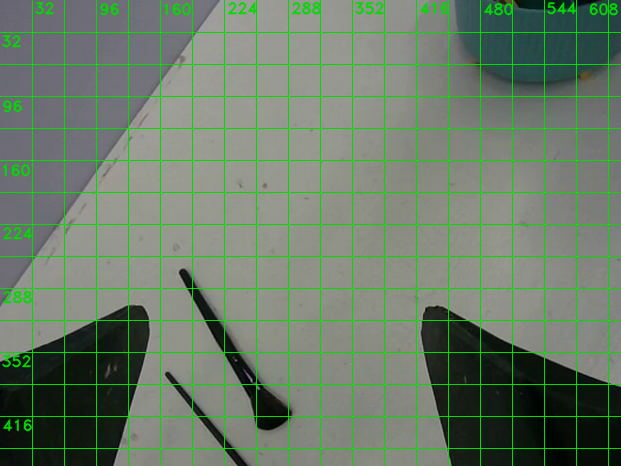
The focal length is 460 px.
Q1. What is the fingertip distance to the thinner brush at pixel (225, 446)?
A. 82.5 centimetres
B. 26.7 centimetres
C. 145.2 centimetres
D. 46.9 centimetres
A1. B. 26.7 centimetres

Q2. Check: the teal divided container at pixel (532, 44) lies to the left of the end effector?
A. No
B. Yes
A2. A. No

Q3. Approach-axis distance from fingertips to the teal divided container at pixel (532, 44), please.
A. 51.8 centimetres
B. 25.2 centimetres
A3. B. 25.2 centimetres

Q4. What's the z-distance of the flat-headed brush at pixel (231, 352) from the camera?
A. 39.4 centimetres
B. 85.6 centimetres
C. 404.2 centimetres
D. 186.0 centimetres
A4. A. 39.4 centimetres

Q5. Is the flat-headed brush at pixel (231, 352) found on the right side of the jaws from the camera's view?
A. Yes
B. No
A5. B. No

